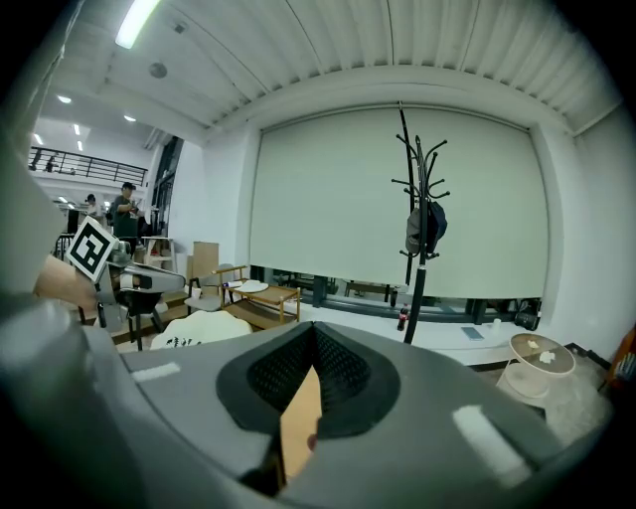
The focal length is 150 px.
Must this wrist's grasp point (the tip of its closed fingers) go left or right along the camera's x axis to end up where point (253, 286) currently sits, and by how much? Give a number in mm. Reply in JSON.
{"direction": "left", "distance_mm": 490}

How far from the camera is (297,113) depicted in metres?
1.416

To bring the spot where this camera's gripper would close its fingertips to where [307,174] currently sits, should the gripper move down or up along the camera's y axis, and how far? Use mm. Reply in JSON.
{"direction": "up", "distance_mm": 798}

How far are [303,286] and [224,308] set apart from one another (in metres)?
1.005

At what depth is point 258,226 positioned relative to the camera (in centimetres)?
168.1

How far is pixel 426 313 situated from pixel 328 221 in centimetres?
133.3

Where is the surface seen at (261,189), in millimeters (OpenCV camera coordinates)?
(-635, -686, 1668)

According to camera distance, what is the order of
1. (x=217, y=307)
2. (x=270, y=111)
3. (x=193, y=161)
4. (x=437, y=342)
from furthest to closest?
(x=193, y=161)
(x=270, y=111)
(x=217, y=307)
(x=437, y=342)

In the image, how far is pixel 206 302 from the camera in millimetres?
1202

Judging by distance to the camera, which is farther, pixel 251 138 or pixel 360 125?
pixel 251 138

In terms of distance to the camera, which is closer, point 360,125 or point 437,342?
point 437,342

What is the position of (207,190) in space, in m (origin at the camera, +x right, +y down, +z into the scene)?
(-1.538, -0.810, 1.803)

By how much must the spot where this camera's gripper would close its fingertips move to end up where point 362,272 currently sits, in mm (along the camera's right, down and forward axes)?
(414, 169, 1171)

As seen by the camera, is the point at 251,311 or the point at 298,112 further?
the point at 298,112

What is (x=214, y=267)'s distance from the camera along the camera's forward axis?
1.712 m

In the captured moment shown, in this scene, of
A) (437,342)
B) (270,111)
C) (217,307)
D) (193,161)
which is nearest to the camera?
(437,342)

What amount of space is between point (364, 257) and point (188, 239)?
8.463 ft

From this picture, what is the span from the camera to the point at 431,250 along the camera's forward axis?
0.652 metres

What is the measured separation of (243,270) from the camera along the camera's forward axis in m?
1.694

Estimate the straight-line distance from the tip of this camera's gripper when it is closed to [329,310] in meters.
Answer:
1.473

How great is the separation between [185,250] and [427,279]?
10.646 feet

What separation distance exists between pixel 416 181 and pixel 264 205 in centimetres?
155.1

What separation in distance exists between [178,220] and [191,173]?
2.846ft

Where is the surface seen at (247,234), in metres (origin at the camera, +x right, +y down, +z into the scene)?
(-0.808, -0.159, 1.712)

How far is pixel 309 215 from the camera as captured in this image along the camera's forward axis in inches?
57.07

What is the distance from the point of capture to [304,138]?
1.464 metres

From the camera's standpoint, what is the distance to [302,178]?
4.836ft
